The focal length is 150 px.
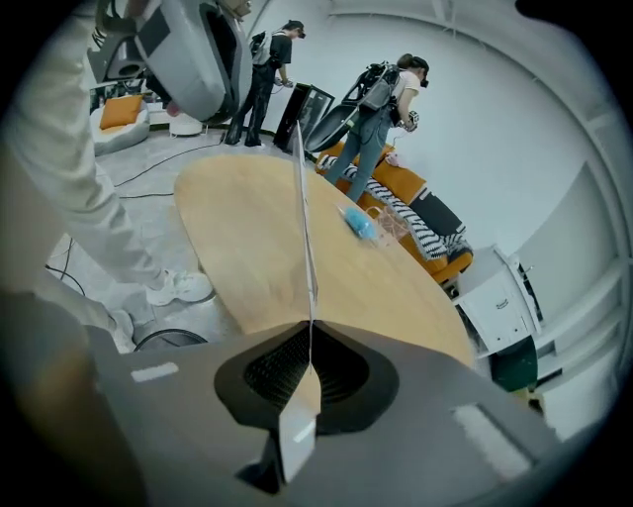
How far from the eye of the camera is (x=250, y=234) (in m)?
0.237

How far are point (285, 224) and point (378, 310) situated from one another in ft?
0.778

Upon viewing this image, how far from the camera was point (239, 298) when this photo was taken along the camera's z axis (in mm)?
168

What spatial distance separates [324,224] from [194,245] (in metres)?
0.262

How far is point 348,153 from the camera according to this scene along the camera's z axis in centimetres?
110.8

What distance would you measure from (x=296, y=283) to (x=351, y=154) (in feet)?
4.205

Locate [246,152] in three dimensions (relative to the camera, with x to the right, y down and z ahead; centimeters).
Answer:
(-80.7, -118.0, 154.2)

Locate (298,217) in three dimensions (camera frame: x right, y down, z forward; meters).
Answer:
(-0.034, -0.073, 0.322)

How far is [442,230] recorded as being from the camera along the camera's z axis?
50.83 inches

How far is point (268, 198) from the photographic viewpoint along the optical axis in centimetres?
32.2

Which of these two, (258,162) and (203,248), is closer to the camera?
(203,248)

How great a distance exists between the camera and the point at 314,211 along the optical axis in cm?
36.4

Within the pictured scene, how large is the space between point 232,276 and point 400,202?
1.508 metres

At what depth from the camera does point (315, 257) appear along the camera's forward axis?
0.264 m

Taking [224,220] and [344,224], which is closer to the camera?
[224,220]

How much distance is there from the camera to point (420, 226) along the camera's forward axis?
108.2 cm

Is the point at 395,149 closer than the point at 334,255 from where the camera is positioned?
No
